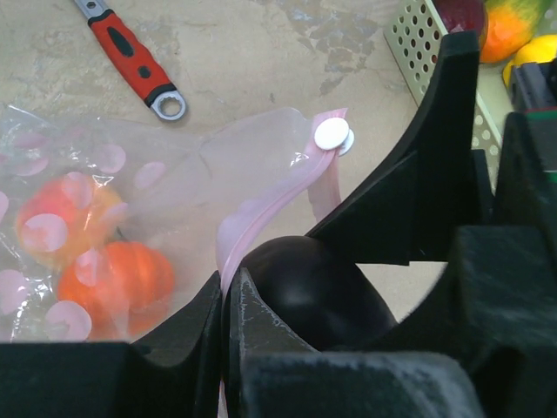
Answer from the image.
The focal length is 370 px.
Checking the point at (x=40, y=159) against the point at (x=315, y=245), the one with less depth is the point at (x=315, y=245).
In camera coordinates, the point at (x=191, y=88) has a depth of 37.5 centimeters.
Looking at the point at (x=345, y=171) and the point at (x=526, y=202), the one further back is the point at (x=345, y=171).
